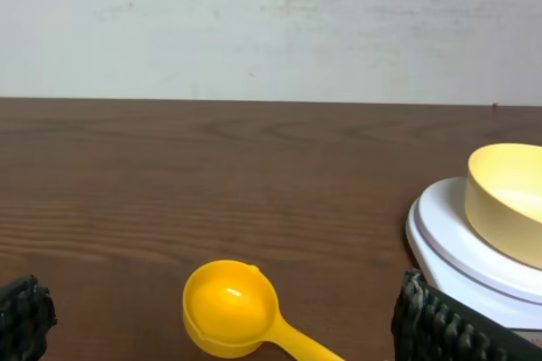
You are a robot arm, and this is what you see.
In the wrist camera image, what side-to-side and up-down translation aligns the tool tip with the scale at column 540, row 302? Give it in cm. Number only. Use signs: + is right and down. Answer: [21.6, 12.3]
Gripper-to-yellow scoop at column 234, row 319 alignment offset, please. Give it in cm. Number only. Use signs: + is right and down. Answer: [0.7, 13.9]
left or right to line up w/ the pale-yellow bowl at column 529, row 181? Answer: right
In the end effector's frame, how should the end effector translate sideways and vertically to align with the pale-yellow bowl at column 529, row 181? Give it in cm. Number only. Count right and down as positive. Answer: [25.8, 7.7]
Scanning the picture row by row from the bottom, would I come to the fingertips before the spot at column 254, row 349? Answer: no
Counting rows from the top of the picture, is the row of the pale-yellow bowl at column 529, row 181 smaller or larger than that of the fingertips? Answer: smaller
